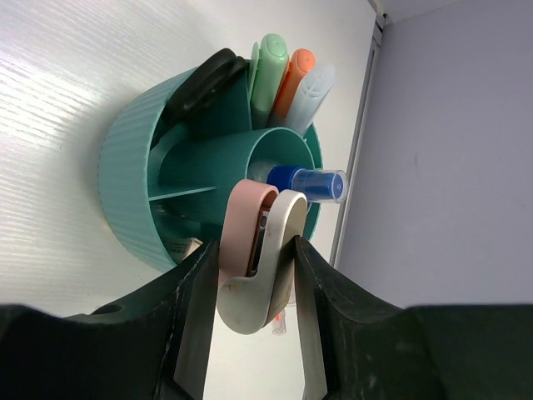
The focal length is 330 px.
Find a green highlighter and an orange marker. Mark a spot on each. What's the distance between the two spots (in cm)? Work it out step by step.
Green highlighter: pixel (272, 57), depth ≈ 17.8 cm
Orange marker: pixel (302, 60), depth ≈ 18.7 cm
Offset in the image plane ≈ 1.7 cm
Depth offset = 18.7 - 17.8 = 0.9 cm
Straight-line distance = sqrt(offset in the image plane^2 + depth offset^2) = sqrt(1.7^2 + 0.9^2) = 1.9 cm
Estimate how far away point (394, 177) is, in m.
0.49
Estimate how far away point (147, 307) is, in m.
0.07
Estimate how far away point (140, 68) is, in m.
0.25
